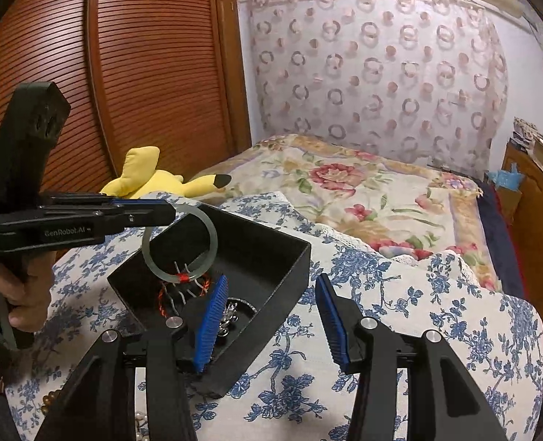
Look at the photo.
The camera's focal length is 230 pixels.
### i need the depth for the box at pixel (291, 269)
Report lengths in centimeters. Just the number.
15.0

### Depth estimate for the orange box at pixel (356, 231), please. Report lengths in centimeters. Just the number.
Not visible

